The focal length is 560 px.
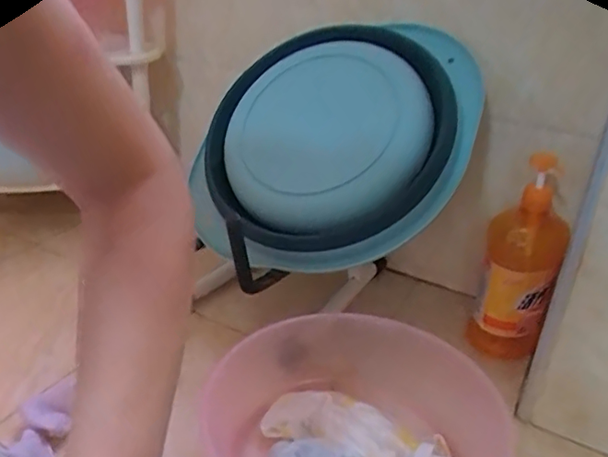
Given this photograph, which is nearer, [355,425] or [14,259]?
[355,425]

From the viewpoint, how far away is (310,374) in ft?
2.29

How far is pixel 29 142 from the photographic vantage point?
1.162 ft

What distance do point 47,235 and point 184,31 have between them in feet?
1.40

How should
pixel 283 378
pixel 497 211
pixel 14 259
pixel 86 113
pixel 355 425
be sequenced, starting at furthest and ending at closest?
pixel 14 259, pixel 497 211, pixel 283 378, pixel 355 425, pixel 86 113

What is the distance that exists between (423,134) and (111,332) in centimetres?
49.5

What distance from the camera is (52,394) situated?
2.090 ft

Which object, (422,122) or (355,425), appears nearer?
(355,425)

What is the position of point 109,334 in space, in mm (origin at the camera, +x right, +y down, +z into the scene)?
(-105, 57, 304)

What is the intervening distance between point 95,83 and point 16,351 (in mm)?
547

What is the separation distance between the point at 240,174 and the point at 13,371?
382mm

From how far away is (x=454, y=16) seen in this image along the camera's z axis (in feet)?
2.39

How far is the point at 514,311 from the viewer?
2.430ft

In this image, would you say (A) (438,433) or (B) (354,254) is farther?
(B) (354,254)

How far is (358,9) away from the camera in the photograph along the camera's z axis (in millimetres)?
812

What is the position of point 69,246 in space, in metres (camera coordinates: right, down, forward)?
(-0.402, 0.031, 0.969)

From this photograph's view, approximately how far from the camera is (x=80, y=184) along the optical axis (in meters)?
0.34

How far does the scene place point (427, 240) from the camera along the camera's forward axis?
917 millimetres

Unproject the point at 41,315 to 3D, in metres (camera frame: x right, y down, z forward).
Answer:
(-0.385, 0.128, 0.829)

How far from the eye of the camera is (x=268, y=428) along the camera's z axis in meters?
0.60

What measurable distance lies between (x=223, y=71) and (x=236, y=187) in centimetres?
30.2

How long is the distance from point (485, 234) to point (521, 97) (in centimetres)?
20.7

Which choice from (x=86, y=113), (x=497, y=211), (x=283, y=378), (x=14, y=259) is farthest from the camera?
(x=14, y=259)
